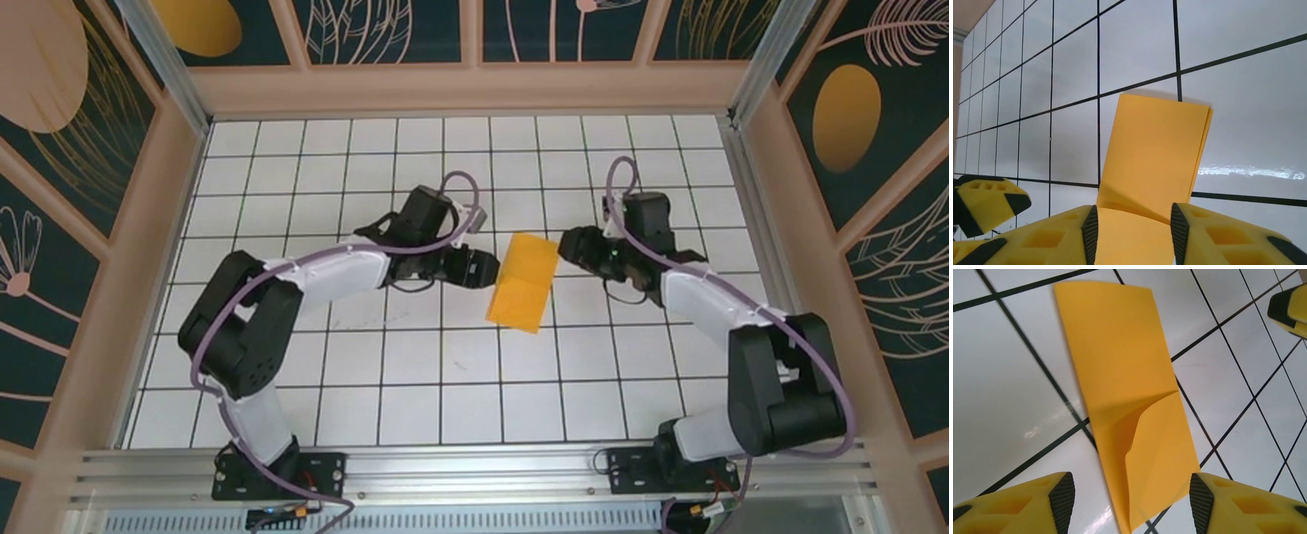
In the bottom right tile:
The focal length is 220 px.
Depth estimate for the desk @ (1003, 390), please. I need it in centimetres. 13.4
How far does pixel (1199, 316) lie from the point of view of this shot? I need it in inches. 9.3
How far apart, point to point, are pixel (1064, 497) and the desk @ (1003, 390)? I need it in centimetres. 8.5
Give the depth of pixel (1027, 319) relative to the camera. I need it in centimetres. 14.6
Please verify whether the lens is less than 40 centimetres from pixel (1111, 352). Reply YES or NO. YES
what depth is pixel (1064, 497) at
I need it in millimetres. 83
